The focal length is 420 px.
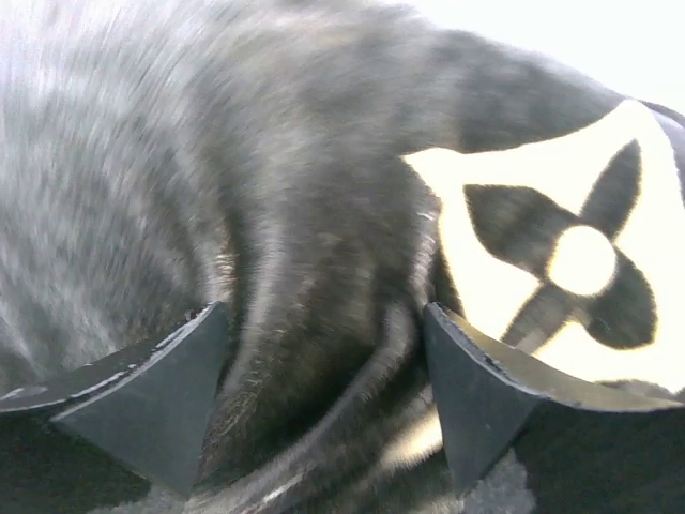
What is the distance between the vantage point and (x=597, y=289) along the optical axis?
0.15m

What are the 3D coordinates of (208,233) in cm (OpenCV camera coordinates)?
(-4.5, -1.0, 14.4)

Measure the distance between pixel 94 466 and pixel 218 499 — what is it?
0.07m

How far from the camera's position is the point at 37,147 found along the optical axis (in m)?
0.15

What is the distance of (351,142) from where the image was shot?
0.500 feet

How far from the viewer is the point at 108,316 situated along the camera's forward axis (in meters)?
0.15

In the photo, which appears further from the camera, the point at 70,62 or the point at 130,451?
the point at 70,62

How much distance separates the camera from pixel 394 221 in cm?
14.8

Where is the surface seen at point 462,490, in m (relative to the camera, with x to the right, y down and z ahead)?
(0.030, 0.056, 0.102)

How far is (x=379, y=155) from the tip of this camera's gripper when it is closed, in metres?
0.06

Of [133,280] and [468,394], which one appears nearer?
[468,394]

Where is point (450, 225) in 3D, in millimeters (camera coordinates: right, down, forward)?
(39, -13, 150)

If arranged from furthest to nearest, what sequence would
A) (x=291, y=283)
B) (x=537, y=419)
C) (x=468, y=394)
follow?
1. (x=291, y=283)
2. (x=468, y=394)
3. (x=537, y=419)

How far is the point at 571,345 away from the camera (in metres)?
0.14

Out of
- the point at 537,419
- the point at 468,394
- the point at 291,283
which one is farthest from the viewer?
the point at 291,283

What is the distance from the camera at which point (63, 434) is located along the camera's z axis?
0.204 ft

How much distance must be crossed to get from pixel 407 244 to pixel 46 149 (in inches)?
5.21

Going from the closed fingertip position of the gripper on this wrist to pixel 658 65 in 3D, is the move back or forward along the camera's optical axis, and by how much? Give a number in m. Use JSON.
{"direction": "forward", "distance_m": 0.230}

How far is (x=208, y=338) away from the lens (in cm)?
12.7

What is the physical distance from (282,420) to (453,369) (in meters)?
0.06

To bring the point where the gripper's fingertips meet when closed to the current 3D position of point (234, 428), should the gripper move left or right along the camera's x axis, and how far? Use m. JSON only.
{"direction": "left", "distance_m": 0.029}

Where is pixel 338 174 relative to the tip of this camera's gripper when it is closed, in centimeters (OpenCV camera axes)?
(0.4, -4.8, 0.0)

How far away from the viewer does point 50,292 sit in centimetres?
14.9

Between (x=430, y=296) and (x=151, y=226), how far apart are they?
0.10m

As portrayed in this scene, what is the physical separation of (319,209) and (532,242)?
0.08m
